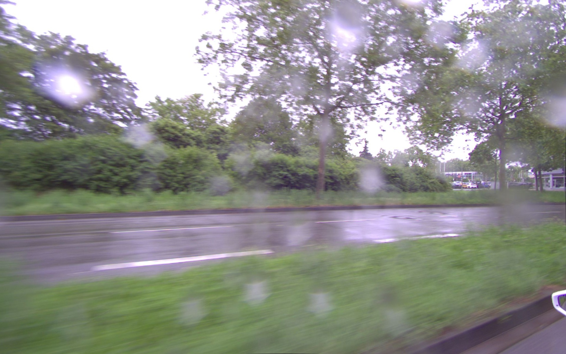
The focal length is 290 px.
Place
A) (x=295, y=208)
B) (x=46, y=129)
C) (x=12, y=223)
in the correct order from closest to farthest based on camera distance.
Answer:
(x=12, y=223)
(x=295, y=208)
(x=46, y=129)

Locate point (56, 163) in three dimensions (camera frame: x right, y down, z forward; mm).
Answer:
(-13006, -846, 16518)

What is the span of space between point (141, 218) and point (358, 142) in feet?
51.5

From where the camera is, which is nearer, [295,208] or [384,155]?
[295,208]

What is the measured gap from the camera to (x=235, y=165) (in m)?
24.0

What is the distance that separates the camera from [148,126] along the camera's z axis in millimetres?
25588

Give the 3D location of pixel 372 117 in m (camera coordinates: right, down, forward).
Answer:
(5.32, -3.59, 17.68)

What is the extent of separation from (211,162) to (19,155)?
10.6 meters

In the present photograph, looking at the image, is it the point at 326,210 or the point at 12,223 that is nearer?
the point at 12,223

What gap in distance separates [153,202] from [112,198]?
2565mm

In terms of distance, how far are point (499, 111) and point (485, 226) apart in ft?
63.0

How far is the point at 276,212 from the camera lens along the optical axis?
12.9 m

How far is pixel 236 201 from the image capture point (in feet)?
40.4

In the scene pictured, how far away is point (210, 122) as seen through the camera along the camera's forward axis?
3226cm

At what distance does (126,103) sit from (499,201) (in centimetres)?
3121

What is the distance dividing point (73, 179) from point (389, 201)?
18167mm

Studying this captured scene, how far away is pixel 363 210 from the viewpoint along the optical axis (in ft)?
43.0

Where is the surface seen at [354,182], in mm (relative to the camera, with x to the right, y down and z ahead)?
(6662, 323, 27836)

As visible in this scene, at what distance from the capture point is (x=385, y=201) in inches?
619

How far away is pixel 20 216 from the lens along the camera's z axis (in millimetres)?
8850

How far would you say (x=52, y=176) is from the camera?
16.4 meters

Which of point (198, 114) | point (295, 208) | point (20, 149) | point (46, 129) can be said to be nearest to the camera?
point (295, 208)

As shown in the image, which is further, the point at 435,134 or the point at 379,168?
the point at 379,168
